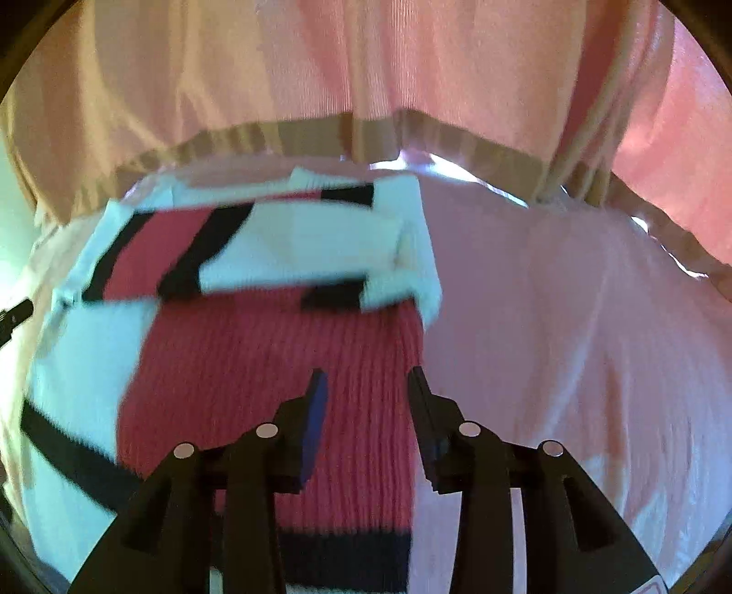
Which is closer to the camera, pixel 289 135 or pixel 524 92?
pixel 524 92

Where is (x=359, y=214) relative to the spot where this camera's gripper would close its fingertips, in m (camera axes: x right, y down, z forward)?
(-0.005, -0.126, 0.135)

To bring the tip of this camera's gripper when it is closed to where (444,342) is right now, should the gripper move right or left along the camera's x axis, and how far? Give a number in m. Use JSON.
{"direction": "right", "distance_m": 0.069}

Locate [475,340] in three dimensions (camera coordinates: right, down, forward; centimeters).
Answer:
(9.9, 2.9, 23.7)

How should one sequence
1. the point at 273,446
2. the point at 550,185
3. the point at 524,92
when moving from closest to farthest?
the point at 273,446
the point at 524,92
the point at 550,185

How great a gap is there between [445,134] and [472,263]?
0.559ft

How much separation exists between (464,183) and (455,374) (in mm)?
299

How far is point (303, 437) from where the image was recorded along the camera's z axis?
0.079 m

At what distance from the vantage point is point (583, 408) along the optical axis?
193 mm

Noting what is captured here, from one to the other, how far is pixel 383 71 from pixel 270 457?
0.352 meters

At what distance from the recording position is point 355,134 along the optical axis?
0.321 m

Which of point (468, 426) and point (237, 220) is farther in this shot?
point (237, 220)

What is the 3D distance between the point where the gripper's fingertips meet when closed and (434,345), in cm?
12.2

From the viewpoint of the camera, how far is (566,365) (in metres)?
0.217

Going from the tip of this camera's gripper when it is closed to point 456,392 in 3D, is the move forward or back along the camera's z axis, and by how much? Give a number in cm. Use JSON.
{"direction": "forward", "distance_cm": 8.2}

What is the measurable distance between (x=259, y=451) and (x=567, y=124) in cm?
40.4

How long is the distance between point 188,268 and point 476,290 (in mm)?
285

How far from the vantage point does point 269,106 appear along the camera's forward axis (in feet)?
0.928

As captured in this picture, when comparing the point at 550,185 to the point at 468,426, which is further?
the point at 550,185

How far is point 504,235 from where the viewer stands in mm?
321

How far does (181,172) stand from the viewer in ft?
1.136

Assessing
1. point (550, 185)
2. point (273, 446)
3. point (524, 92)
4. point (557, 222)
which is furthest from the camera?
point (557, 222)

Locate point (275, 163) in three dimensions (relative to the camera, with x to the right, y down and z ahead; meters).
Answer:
(-0.130, -0.212, 0.363)

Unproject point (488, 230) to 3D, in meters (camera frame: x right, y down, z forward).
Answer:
(0.159, -0.098, 0.326)

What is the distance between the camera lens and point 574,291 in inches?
10.40

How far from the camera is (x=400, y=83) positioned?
0.825 ft

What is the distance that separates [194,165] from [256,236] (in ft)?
0.802
